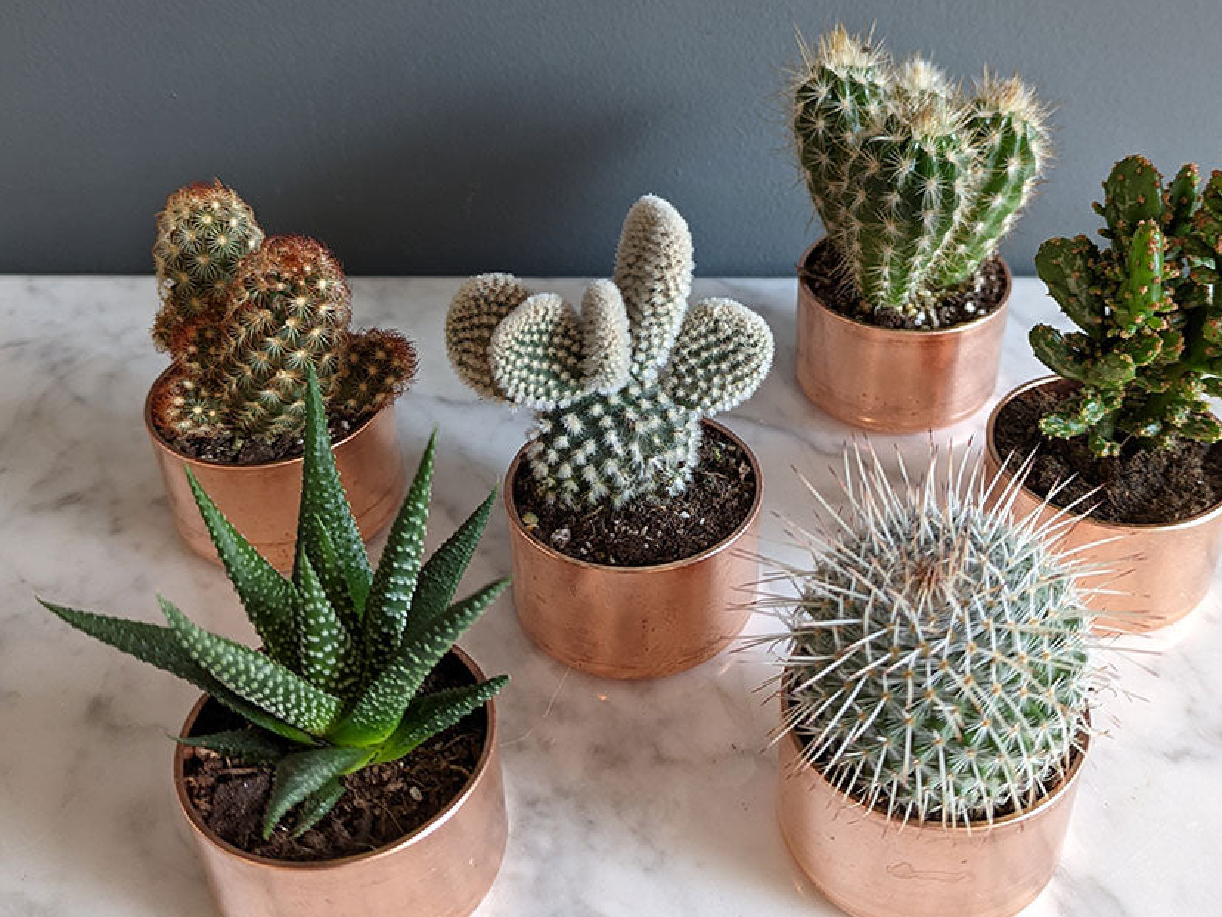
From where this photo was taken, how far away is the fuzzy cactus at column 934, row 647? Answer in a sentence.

In camera coordinates, the fuzzy cactus at column 934, row 647 has a depth of 18.2 inches.

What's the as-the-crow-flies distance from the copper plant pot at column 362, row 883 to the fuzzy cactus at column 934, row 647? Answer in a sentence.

The direct distance between the copper plant pot at column 362, row 883 and the fuzzy cactus at column 934, row 647 works out to 5.4 inches.

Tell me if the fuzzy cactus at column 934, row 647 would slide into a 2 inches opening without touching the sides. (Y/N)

N.

